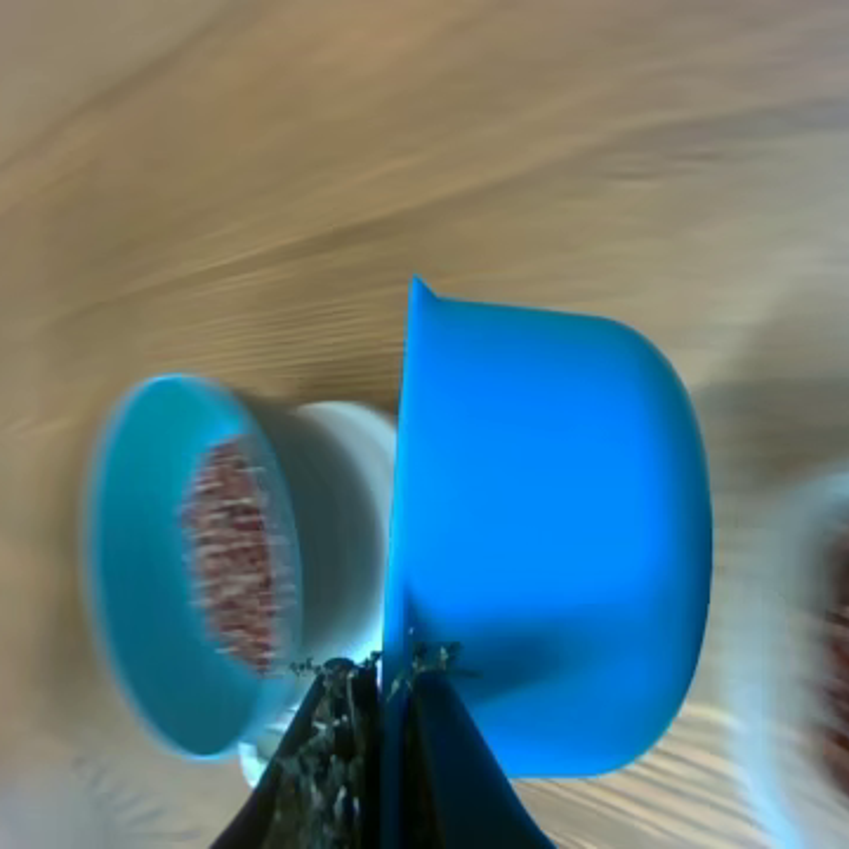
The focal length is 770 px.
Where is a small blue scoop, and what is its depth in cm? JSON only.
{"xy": [553, 510], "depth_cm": 10.3}
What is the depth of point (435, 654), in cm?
9.8
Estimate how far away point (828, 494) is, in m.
0.25
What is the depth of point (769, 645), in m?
0.26
